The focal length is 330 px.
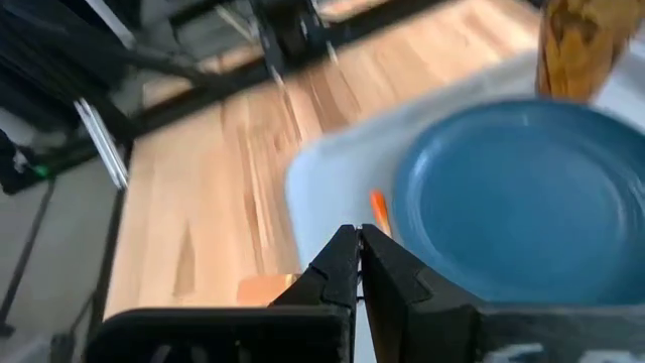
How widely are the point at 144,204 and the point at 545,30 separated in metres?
0.586

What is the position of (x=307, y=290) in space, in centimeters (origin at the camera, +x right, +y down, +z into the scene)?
(-0.4, 2.1, 6.3)

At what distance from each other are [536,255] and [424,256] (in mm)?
103

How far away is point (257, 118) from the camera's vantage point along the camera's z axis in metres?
0.557

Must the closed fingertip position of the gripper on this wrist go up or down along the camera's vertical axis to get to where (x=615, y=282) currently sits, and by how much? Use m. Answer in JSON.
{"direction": "down", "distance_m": 0.065}

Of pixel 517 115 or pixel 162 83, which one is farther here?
pixel 162 83

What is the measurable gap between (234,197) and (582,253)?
1.339 ft

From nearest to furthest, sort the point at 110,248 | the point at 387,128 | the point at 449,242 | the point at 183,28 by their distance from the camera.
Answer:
the point at 449,242, the point at 387,128, the point at 110,248, the point at 183,28

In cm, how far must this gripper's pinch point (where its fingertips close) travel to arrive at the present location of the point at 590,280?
27.8

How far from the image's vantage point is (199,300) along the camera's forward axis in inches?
15.35

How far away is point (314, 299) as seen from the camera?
2.34 inches

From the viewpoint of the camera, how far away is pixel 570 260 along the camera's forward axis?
29.2 centimetres

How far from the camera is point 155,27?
811 mm

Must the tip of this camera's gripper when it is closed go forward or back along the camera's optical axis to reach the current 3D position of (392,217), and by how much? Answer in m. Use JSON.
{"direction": "forward", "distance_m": 0.266}

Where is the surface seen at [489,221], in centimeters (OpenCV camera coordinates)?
(16.5, 4.2, 33.6)

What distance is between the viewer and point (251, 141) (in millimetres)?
527

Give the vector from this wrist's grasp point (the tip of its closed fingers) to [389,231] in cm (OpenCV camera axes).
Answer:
(5.6, 3.7, 25.3)

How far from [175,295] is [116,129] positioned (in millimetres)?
373

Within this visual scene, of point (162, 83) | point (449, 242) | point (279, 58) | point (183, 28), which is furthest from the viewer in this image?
point (183, 28)

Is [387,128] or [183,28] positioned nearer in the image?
[387,128]

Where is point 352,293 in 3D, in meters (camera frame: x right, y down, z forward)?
(0.004, 0.022, 0.062)

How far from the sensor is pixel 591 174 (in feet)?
1.075

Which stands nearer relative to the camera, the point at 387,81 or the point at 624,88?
the point at 624,88

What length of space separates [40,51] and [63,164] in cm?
24.8

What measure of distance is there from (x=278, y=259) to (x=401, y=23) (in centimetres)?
46.9

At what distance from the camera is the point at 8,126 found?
8.230ft

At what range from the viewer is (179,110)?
0.616 meters
